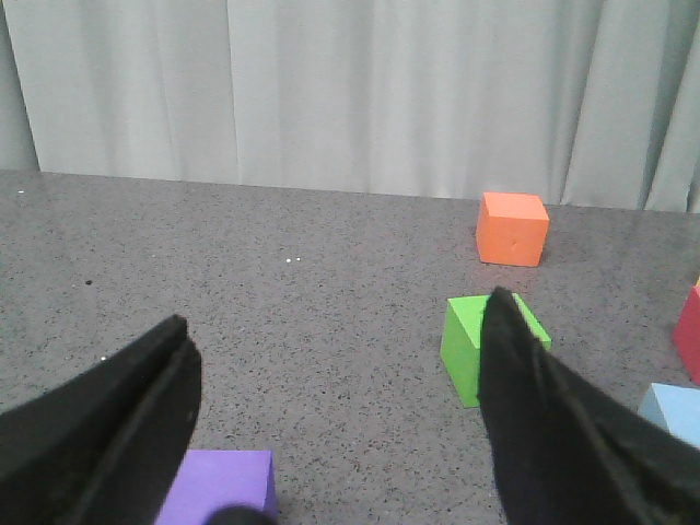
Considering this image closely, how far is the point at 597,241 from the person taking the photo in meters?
0.646

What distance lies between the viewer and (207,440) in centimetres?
39.0

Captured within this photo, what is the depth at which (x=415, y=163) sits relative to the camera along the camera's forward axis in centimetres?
72.2

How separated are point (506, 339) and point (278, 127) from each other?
646mm

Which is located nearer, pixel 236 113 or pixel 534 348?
pixel 534 348

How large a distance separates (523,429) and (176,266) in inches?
20.94

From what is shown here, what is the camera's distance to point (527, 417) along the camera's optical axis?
0.300 ft

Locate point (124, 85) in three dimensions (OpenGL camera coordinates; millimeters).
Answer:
(-296, 199, -705)

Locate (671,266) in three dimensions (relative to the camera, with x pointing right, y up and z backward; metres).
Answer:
(0.357, -0.031, -0.603)

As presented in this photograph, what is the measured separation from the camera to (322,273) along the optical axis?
57.3 centimetres

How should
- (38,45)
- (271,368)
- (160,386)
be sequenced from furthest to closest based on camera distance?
(38,45) → (271,368) → (160,386)

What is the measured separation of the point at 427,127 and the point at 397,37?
11.7cm

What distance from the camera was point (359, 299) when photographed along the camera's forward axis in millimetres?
536

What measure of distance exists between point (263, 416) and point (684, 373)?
354mm

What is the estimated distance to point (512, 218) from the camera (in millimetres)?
565

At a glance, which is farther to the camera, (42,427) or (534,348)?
(534,348)

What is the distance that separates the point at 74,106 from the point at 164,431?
0.747 m

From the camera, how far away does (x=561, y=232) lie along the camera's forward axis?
662 mm

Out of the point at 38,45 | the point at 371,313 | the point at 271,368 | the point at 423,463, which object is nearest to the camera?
the point at 423,463

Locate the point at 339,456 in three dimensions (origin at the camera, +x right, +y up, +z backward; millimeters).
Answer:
(-8, -154, -380)

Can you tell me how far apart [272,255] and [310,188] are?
0.178 meters

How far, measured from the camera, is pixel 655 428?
0.244 feet

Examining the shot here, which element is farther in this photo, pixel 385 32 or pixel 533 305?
pixel 385 32
